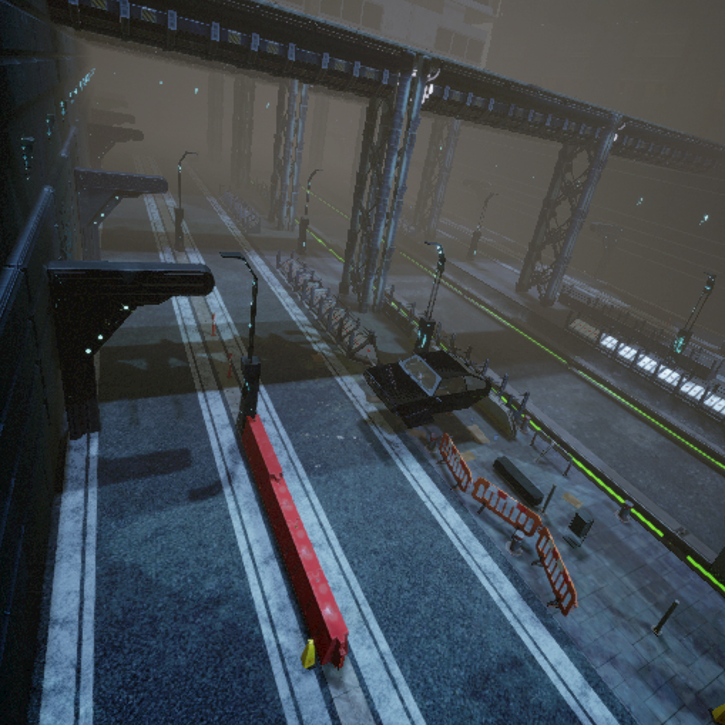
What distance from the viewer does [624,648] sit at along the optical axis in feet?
33.4

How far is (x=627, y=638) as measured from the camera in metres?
10.4

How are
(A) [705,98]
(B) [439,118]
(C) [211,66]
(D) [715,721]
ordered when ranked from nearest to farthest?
1. (D) [715,721]
2. (C) [211,66]
3. (B) [439,118]
4. (A) [705,98]

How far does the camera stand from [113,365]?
16.5 meters

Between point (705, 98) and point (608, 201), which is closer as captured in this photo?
point (608, 201)

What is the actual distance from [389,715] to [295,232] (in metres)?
32.4

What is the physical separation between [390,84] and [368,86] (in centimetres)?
113

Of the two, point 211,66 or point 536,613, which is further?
point 211,66

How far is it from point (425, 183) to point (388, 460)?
33605mm

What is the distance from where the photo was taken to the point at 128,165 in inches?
1854

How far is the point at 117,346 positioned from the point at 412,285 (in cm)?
2051

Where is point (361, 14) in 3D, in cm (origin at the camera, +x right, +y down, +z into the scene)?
(-10, -4116, 5159)

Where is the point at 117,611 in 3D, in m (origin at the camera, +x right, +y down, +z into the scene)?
(-4.70, 4.78, 9.45)

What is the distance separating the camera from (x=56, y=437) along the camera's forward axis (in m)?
12.4

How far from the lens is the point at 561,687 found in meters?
9.32

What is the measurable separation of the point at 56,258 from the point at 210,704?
36.4 feet

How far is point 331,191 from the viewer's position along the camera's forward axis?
55632mm

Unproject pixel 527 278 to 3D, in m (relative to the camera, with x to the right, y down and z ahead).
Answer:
(11.90, -6.09, 31.69)

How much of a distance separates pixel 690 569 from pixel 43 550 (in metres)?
15.8

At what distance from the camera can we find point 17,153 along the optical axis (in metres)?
9.51

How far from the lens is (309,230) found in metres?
40.1

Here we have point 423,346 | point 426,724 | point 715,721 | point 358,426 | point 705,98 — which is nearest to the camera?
point 426,724

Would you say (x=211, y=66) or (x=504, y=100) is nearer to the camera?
(x=504, y=100)
